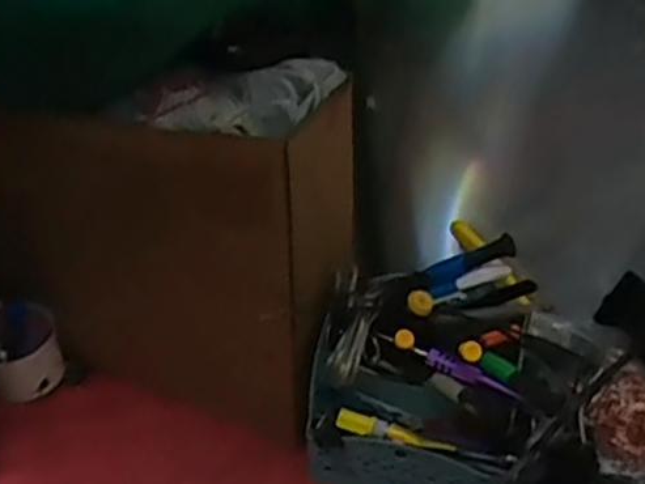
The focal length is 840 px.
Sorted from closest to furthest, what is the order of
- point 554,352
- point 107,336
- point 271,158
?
point 271,158
point 554,352
point 107,336

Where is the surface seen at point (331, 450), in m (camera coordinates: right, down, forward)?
(0.006, 0.143, 0.576)

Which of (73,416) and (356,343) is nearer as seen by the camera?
(356,343)

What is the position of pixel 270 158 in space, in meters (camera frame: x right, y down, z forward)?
(-0.030, -0.048, 0.484)

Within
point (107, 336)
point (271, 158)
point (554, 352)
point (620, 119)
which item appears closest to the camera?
point (271, 158)

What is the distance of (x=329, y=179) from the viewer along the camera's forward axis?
548mm

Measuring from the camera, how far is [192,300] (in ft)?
1.882

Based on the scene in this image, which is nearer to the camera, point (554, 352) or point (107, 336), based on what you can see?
point (554, 352)

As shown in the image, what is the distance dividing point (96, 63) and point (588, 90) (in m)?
0.410

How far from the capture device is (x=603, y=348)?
0.558 meters

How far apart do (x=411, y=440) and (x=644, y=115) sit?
33.0 centimetres

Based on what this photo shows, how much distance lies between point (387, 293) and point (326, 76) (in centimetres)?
15.0

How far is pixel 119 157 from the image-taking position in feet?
1.741

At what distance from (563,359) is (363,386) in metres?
0.136

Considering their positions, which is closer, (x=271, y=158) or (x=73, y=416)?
(x=271, y=158)

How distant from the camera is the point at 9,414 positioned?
639 mm

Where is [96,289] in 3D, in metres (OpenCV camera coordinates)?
(-0.166, 0.035, 0.609)

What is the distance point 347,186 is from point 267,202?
10.1 cm

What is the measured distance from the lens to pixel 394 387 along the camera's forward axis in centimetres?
58.3

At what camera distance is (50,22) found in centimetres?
42.2

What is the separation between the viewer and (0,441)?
24.31 inches

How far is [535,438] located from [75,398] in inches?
13.94

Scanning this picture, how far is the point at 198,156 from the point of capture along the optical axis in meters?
0.502
